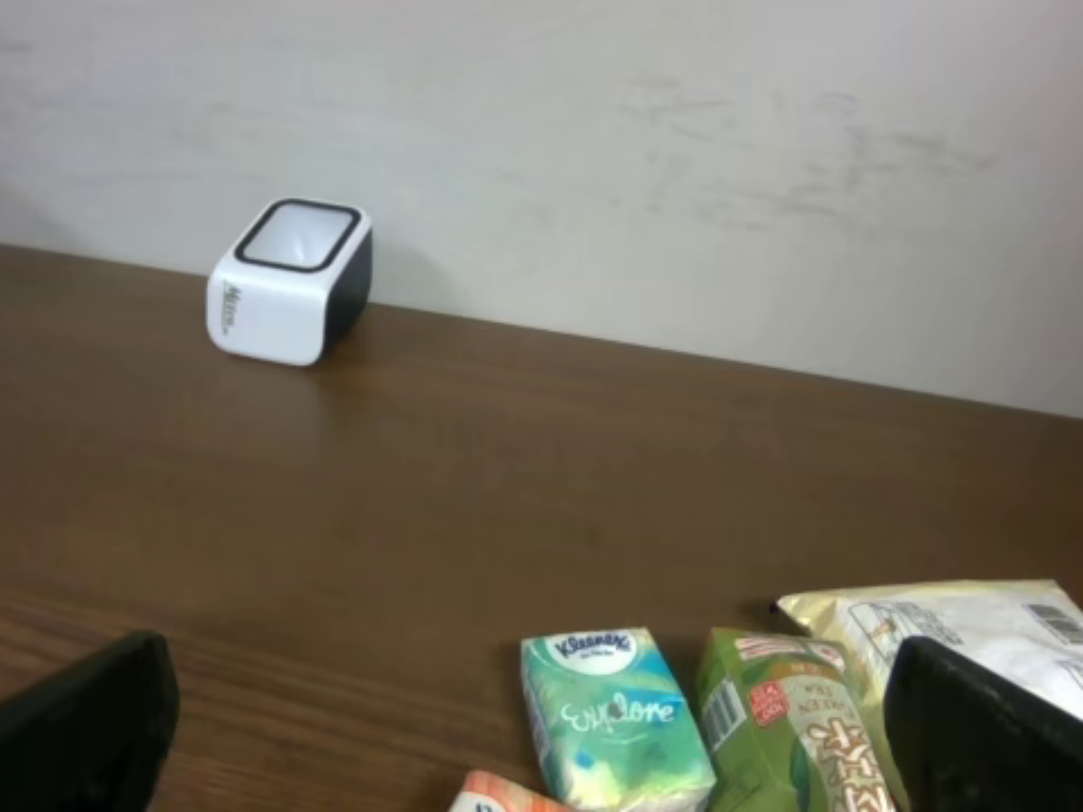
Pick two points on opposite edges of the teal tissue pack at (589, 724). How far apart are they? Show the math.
Actual span ≈ 5.9 cm
Edges: (532, 729), (694, 717)
Apparent span = √((694 − 532)² + (729 − 717)²) = 162 px
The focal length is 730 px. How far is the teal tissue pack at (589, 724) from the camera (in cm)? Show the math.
Distance from the camera = focal length × actual span / apparent span = 730 × 5.9 / 162 = 26.6 cm
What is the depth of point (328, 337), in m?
0.529
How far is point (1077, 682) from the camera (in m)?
0.269
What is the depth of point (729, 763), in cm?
25.4
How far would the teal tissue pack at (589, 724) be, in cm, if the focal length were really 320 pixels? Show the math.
Distance from the camera = focal length × actual span / apparent span = 320 × 5.9 / 162 = 11.7 cm
